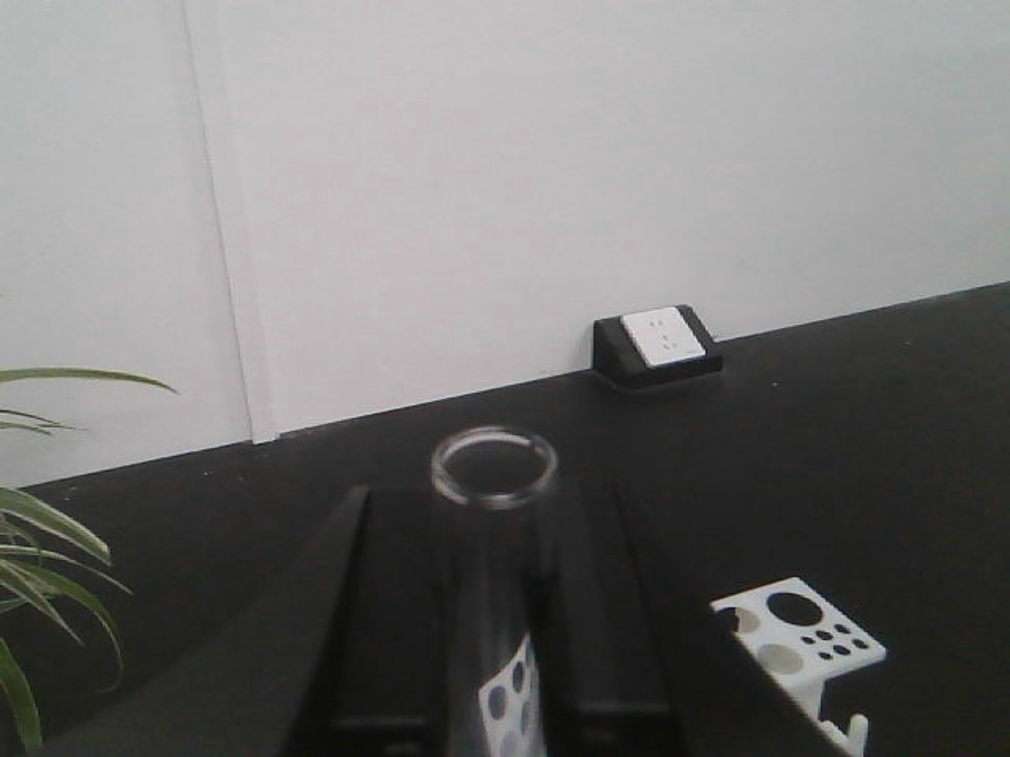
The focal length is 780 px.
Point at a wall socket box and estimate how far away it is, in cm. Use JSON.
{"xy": [660, 346], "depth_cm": 101.3}
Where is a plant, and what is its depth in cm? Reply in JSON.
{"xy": [33, 582], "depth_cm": 38.3}
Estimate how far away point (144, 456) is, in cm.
84.9
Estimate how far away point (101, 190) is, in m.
0.752
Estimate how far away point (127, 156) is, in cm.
75.1
